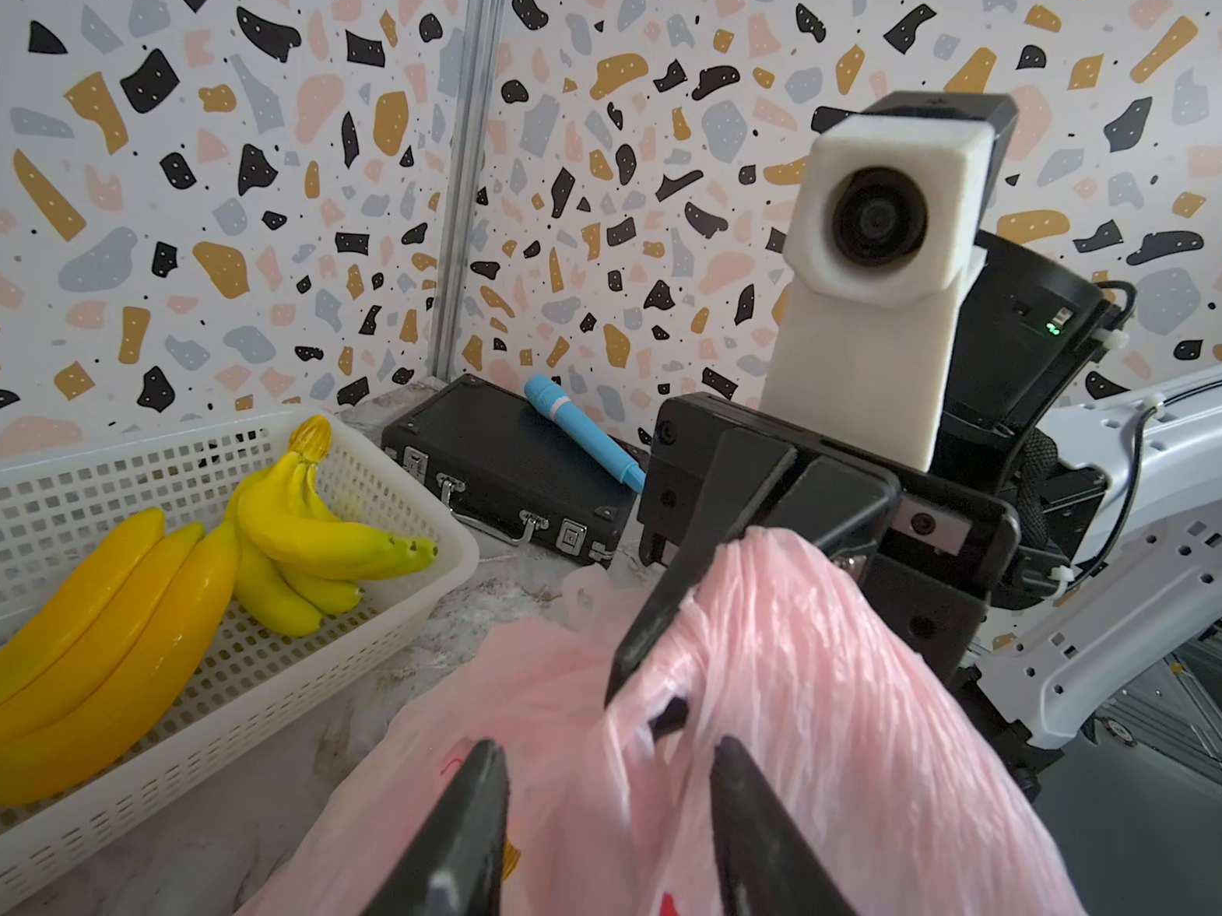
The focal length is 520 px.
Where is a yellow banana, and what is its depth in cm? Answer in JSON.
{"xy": [15, 771], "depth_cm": 26.7}
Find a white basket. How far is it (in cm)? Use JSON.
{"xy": [9, 512], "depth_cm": 35.5}
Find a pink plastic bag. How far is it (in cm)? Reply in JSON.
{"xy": [788, 668], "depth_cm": 9.2}
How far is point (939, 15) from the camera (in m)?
0.531
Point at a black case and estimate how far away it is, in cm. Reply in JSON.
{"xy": [476, 443], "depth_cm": 62.0}
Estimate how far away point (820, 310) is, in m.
0.135
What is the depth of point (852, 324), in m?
0.132
